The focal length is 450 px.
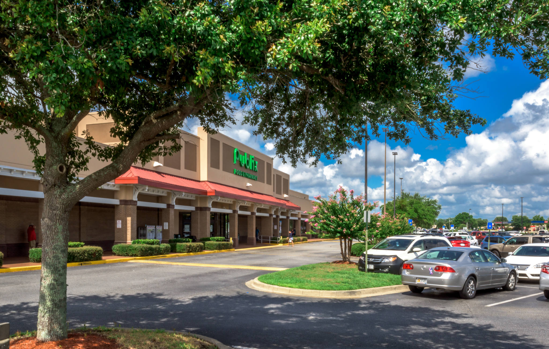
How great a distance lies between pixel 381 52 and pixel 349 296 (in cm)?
728

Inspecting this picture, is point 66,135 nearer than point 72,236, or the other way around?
point 66,135

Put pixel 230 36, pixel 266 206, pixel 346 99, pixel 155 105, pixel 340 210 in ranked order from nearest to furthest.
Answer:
pixel 230 36
pixel 346 99
pixel 155 105
pixel 340 210
pixel 266 206

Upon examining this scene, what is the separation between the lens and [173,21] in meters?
7.11

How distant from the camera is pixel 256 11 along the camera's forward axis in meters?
7.27

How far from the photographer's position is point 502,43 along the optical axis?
7.38 m

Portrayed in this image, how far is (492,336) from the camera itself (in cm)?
792

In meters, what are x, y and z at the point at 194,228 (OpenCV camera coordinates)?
(-6.41, 4.34, 35.78)

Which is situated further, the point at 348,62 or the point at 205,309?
the point at 205,309

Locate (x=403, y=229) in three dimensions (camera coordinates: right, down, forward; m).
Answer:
(9.02, 3.82, 31.22)

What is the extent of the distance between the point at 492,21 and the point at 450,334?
17.6 feet

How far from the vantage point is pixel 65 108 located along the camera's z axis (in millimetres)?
6133

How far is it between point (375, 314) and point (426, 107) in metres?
4.62

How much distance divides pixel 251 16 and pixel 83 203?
74.9ft

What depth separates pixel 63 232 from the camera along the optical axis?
6.50m

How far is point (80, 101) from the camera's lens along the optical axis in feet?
24.6

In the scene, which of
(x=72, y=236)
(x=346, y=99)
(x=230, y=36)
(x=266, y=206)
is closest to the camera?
(x=230, y=36)

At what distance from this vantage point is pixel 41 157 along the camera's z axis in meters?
8.41

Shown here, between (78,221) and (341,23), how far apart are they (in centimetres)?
2409

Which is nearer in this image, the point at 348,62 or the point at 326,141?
the point at 348,62

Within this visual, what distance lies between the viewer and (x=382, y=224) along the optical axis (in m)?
27.5

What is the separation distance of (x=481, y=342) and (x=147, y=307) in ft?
23.3

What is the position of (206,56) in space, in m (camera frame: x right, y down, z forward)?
(-1.01, -1.75, 6.65)
